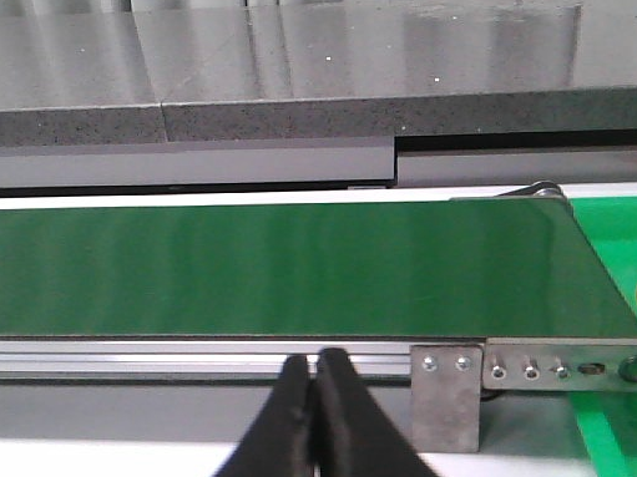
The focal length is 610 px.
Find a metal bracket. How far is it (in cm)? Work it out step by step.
Location: (445, 370)
Edges: (411, 397), (479, 397)
Size in pixels = 479 - 411 = 68 px
Physical size ≈ 3.2 cm
Depth = focal length * physical size / size in pixels = 610 * 3.2 / 68 = 28.7 cm
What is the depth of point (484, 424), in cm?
33.6
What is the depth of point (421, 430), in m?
0.315
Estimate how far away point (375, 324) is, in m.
0.304
